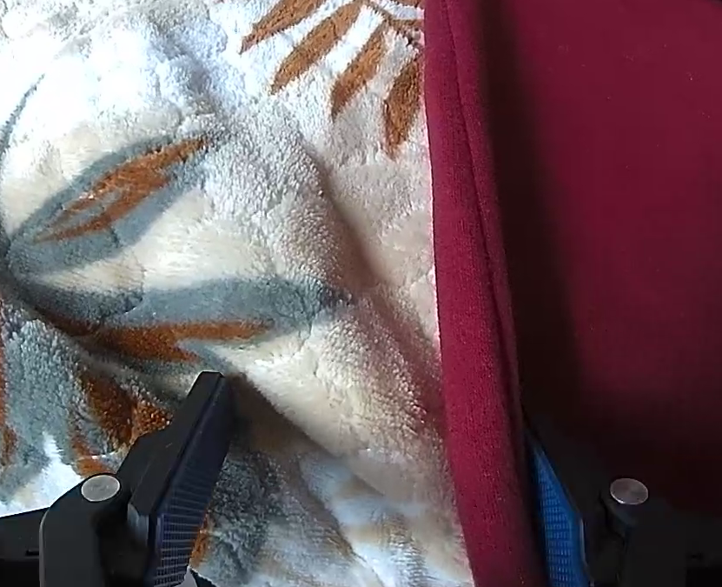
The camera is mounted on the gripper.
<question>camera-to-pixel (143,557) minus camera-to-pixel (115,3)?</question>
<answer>Approximately -0.079 meters.</answer>
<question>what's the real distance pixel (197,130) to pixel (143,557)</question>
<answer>Approximately 0.103 meters.</answer>
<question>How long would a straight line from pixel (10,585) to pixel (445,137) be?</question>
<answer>Approximately 0.129 meters.</answer>
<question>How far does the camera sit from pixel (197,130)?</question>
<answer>Approximately 0.131 meters.</answer>
